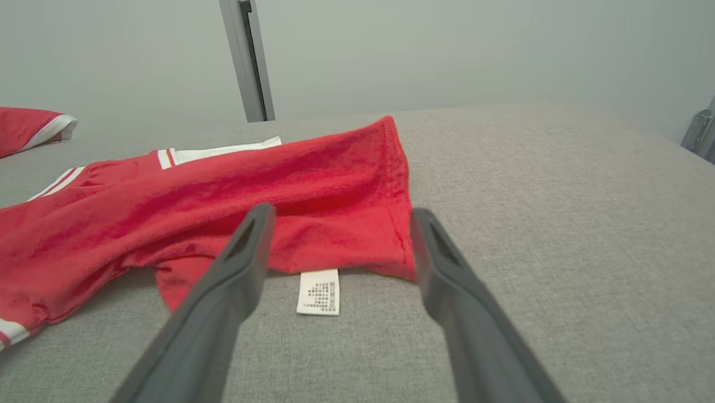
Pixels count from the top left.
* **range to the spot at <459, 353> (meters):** 0.073
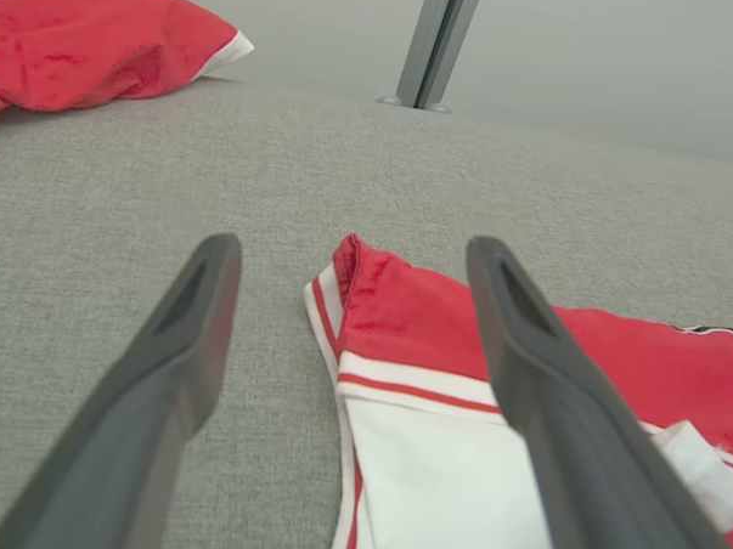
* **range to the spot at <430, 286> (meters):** 0.252
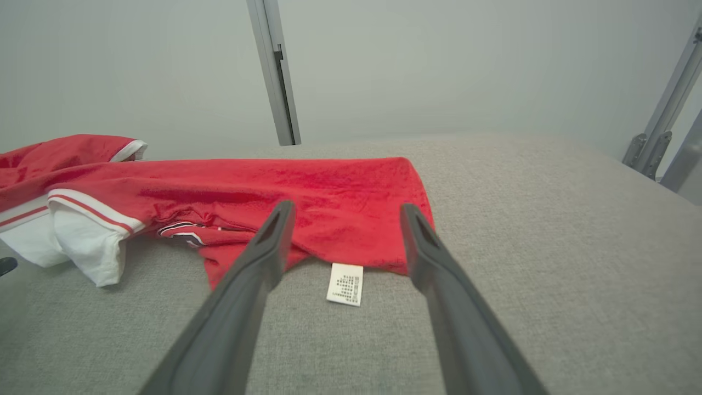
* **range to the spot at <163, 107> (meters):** 0.717
